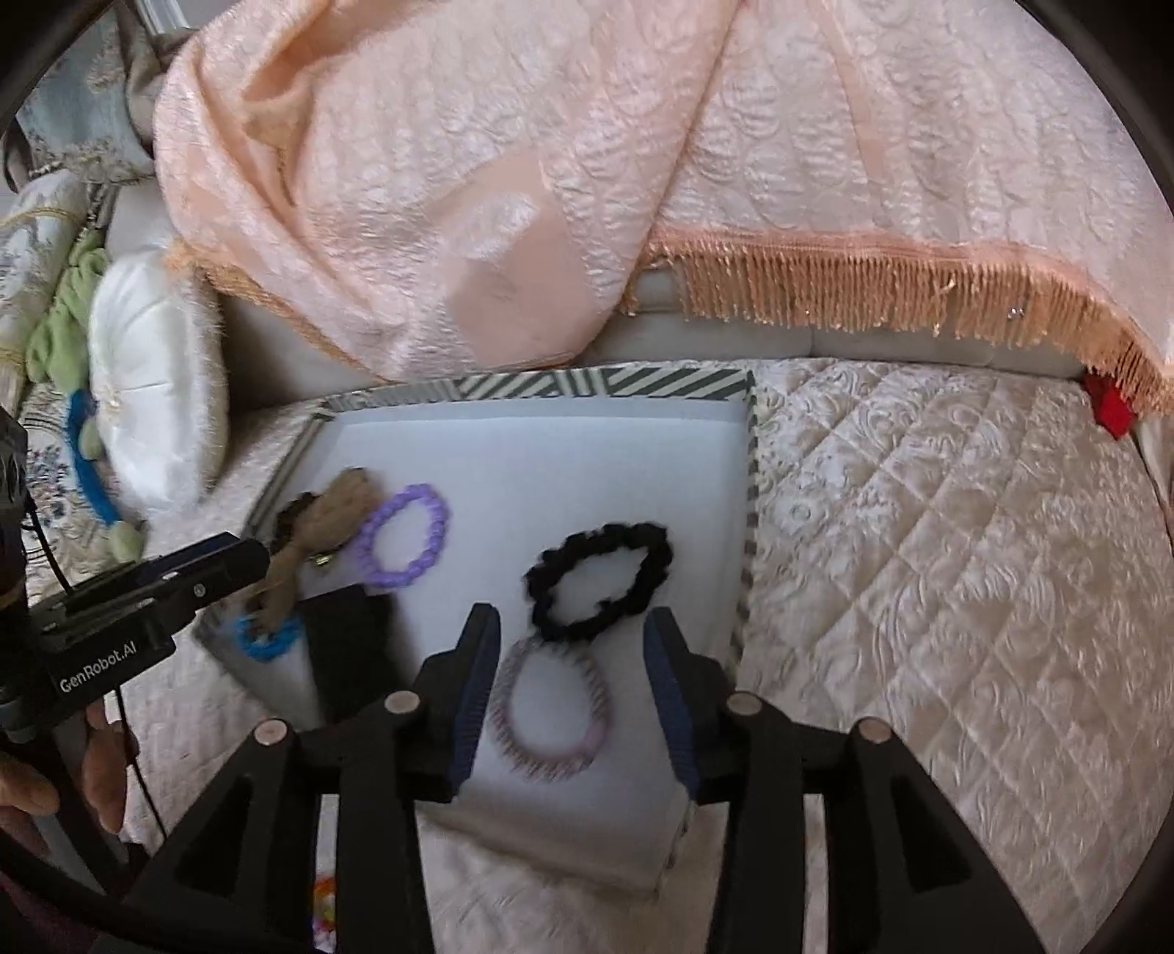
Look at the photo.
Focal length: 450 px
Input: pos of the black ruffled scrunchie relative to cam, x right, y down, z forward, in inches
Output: 0.8, 0.7, 8.0
